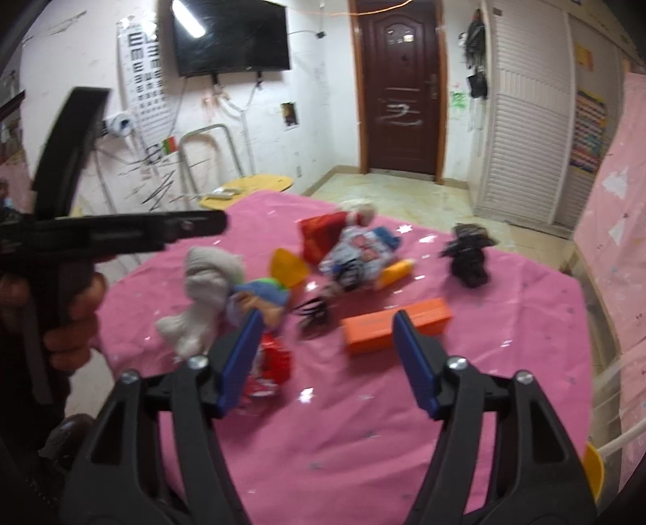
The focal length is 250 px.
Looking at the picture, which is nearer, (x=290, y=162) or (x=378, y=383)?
(x=378, y=383)

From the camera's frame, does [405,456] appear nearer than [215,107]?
Yes

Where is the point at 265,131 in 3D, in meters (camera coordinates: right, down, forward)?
(-0.412, -0.821, 1.485)

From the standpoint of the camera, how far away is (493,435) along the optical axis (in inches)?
4.45

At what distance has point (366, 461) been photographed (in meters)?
0.12

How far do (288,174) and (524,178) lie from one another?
1.89 meters

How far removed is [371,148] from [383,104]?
20.23 inches

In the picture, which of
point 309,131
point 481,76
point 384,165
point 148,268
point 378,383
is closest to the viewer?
point 378,383

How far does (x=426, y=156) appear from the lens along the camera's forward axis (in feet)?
7.49

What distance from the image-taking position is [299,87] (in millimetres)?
1700

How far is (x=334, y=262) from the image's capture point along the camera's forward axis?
0.788 ft

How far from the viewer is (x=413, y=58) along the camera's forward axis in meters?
1.72

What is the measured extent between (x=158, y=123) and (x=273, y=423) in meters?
1.15

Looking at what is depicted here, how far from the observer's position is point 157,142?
0.80 m

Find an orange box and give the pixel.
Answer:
[369,331]

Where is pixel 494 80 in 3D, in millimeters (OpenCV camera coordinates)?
(1166, -1210, 1108)

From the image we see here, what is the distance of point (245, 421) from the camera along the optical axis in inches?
5.74

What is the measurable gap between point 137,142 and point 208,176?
457 mm
